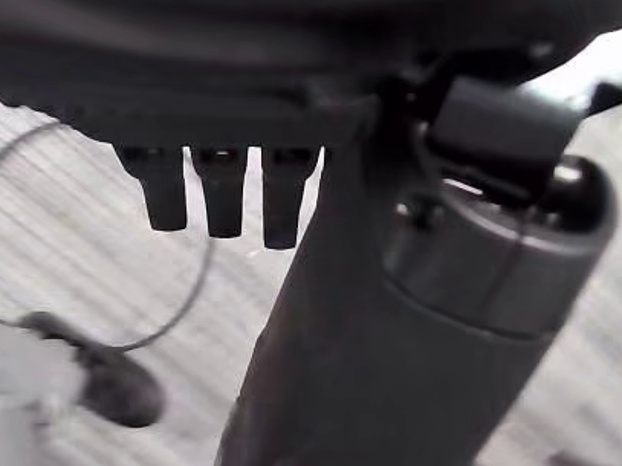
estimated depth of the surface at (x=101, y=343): 21 inches
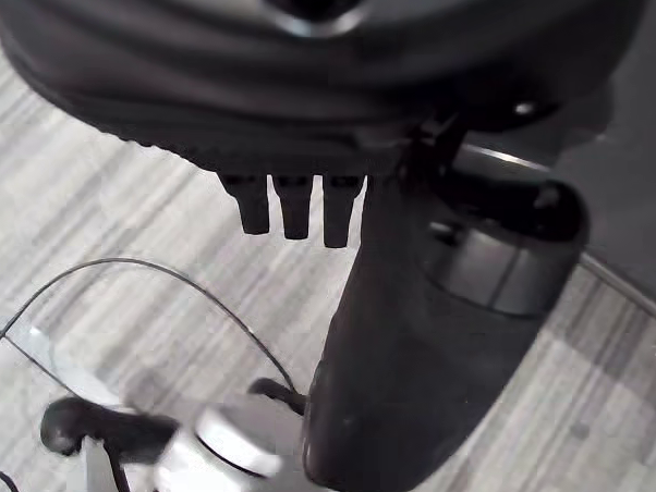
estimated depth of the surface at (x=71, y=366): 23 inches
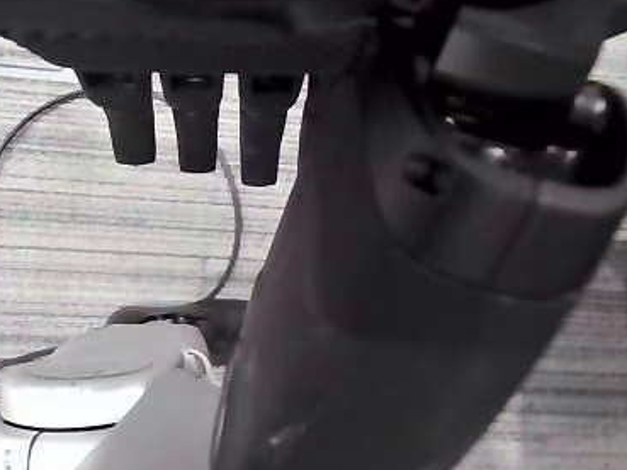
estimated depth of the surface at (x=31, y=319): 21 inches
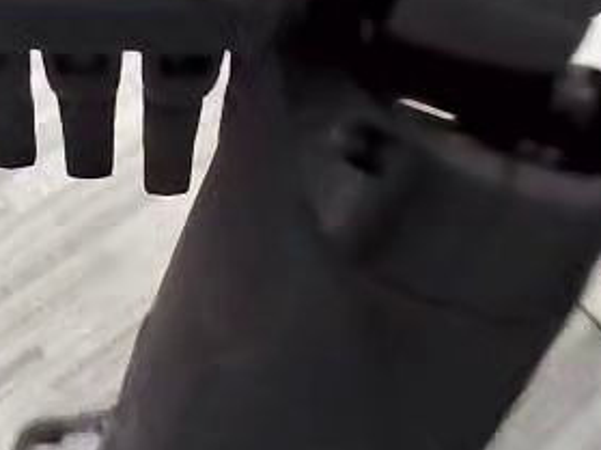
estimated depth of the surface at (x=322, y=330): 4 inches
